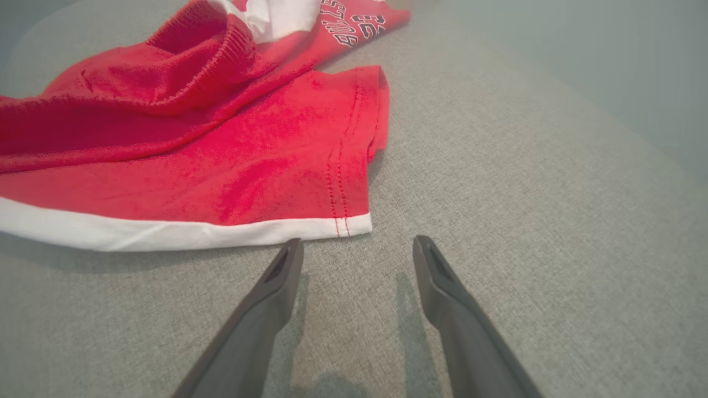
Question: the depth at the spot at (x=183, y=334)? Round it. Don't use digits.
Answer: Twelve centimetres.

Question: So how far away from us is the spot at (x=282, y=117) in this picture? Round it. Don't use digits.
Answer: Seventeen centimetres.

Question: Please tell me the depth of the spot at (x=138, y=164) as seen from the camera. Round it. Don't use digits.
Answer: Fifteen centimetres.

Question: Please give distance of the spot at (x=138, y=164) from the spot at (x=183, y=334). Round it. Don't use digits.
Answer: Ten centimetres.

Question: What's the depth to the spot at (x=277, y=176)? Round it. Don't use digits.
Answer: Fourteen centimetres.

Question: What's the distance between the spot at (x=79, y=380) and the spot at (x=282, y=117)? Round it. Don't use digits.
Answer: Seventeen centimetres.

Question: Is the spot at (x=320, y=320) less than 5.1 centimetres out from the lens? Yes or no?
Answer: No.

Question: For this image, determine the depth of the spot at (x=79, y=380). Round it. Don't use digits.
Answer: Twelve centimetres.

